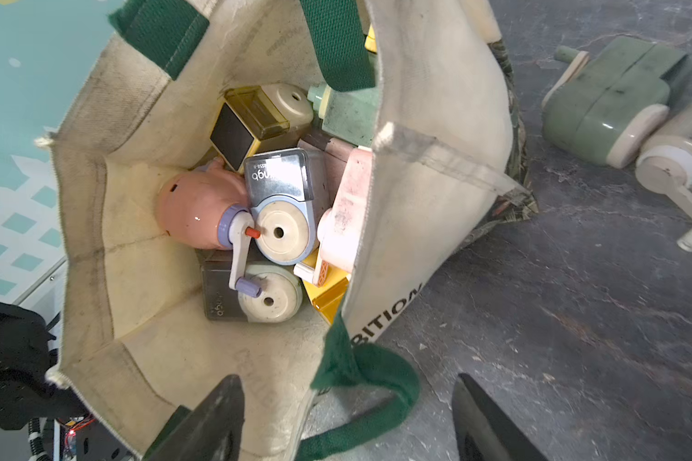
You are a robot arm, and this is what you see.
### From the camera, how far is the yellow sharpener at (249, 124)? Roughly is fine. Answer in a sentence.
The yellow sharpener at (249, 124) is at a depth of 258 millimeters.

### With respect to the gripper, is the round pink sharpener at (197, 210) located on the left or on the right? Answer in a sentence.
Aligning the TCP with the round pink sharpener at (197, 210) requires a shift to the left.

### Exercise: find the lateral displacement from the fingertips to the blue-grey sharpener at (282, 196). Roughly is fine. Answer in a sentence.
Relative to the jaws, the side-to-side position of the blue-grey sharpener at (282, 196) is 54 millimeters left.

